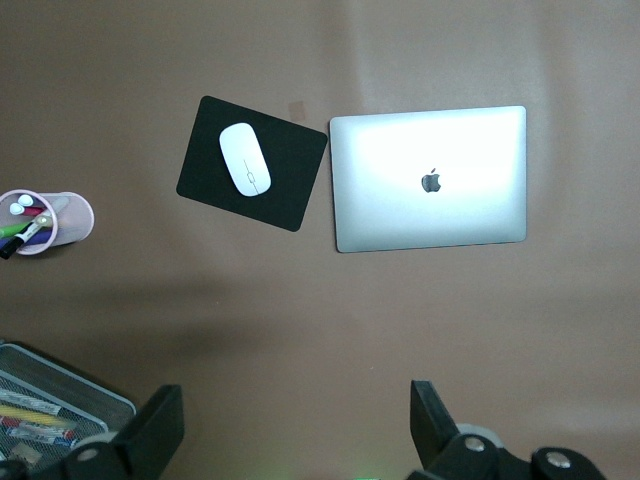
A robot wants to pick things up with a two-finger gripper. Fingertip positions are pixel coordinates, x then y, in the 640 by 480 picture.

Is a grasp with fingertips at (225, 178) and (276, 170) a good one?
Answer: Yes

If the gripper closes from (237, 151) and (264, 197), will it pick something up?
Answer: No

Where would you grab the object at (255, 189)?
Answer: [[223, 168], [269, 152]]

